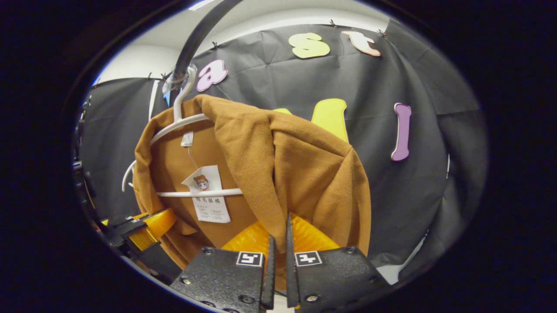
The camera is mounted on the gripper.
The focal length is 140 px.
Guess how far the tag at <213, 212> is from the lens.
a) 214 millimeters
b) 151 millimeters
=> b
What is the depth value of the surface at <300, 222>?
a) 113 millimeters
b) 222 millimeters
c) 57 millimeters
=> a
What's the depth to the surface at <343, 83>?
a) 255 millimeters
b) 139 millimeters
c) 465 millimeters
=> c
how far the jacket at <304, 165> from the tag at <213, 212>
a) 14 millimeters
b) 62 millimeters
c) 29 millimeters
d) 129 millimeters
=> d
